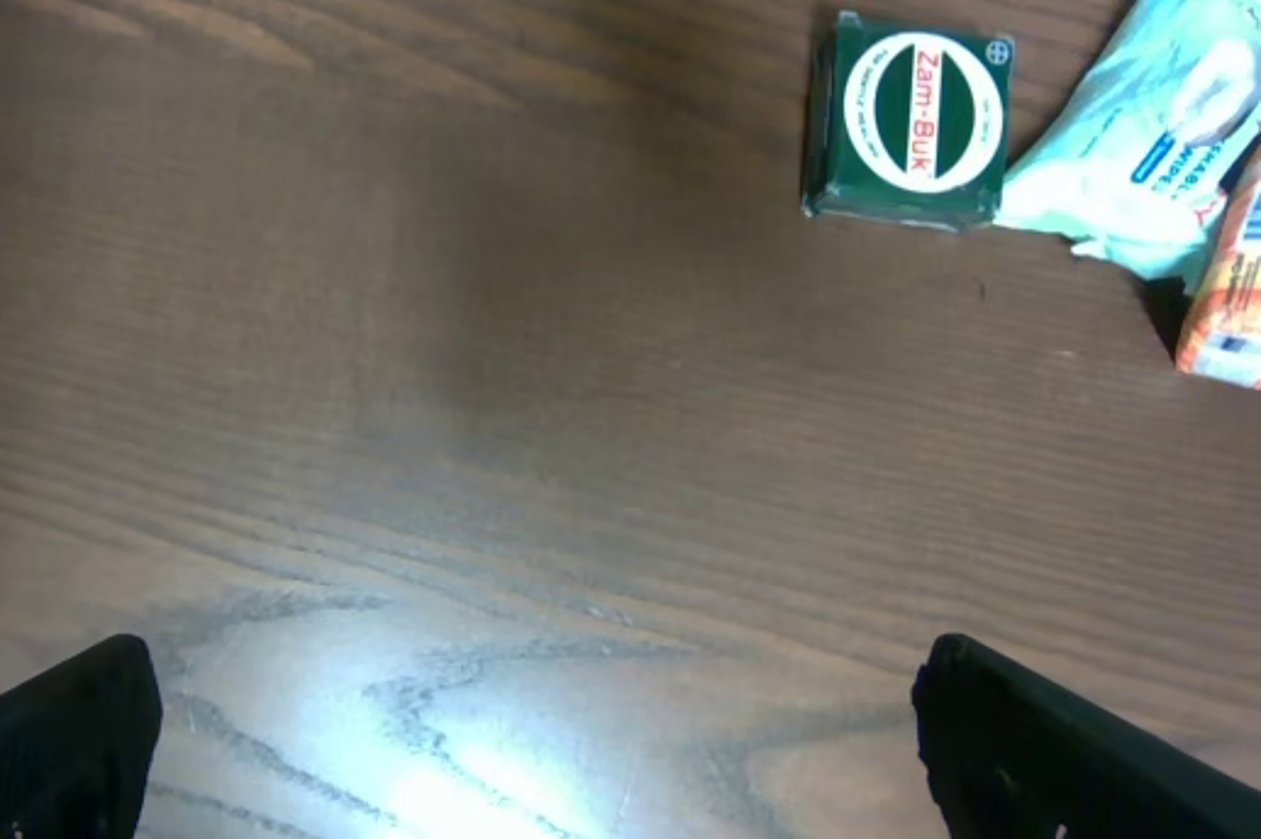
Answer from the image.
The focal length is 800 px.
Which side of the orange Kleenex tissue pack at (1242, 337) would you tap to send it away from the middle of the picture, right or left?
left
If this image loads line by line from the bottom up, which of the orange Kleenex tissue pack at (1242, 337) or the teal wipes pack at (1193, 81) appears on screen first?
the orange Kleenex tissue pack
